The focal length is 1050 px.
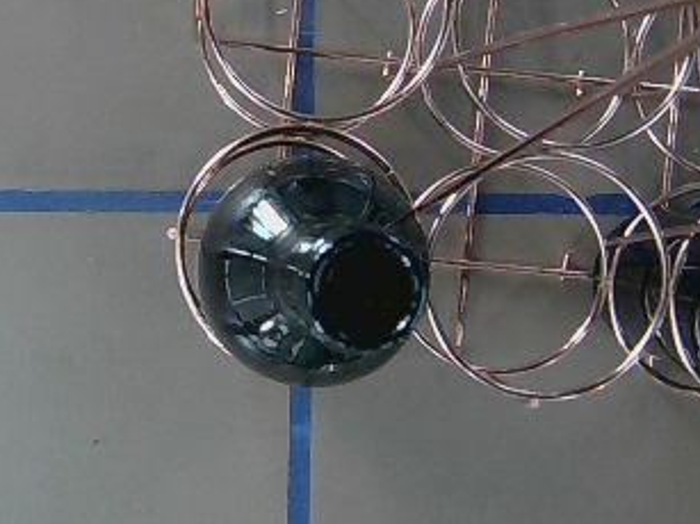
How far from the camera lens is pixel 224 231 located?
31.7cm

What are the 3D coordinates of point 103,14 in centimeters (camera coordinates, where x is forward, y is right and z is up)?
(45.9, -10.9, 11.0)

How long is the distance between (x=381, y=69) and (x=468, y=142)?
5.1cm

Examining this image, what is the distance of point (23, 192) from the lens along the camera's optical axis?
45.7 centimetres

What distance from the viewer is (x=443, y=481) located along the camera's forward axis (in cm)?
48.7

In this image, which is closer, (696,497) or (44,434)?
(44,434)

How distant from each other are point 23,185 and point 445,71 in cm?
19.6

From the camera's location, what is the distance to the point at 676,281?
0.388m

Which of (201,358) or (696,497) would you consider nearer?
(201,358)

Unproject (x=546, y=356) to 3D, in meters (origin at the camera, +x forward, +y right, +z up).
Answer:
(0.491, 0.088, -0.043)

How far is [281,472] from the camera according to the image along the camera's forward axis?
1.568 feet

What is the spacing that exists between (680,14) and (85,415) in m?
0.322

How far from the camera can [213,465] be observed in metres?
0.474

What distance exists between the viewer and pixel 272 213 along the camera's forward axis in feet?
1.013

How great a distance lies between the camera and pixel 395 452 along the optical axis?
484 mm

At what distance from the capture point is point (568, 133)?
0.489 m

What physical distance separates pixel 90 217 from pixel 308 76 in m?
0.117

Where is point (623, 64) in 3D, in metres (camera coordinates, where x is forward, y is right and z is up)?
(0.489, 0.122, 0.089)

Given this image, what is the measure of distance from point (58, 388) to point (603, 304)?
0.791ft

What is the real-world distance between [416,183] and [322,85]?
61 millimetres

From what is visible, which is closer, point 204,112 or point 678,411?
point 204,112
